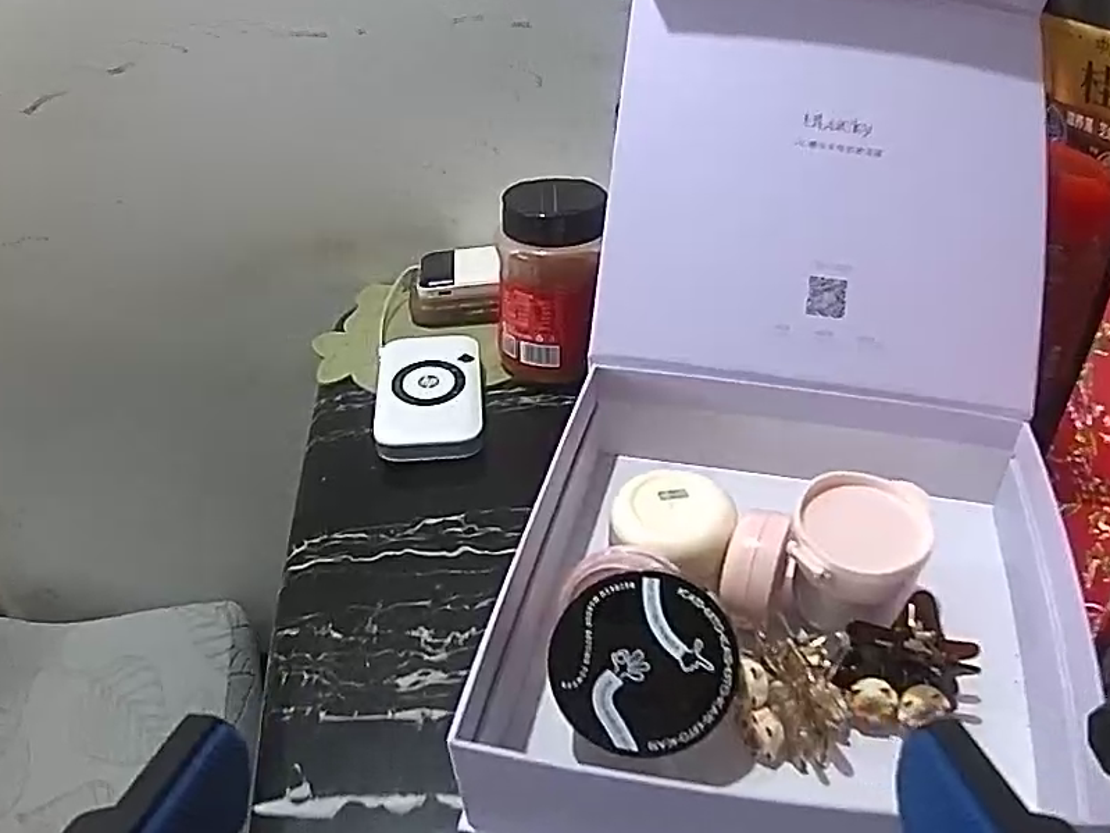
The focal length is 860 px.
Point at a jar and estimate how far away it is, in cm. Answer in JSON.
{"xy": [552, 221], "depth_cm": 43.7}
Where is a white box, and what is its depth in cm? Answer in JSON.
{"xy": [830, 102], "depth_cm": 38.6}
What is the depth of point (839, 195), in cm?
38.8
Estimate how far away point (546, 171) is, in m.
0.567
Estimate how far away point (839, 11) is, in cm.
38.2
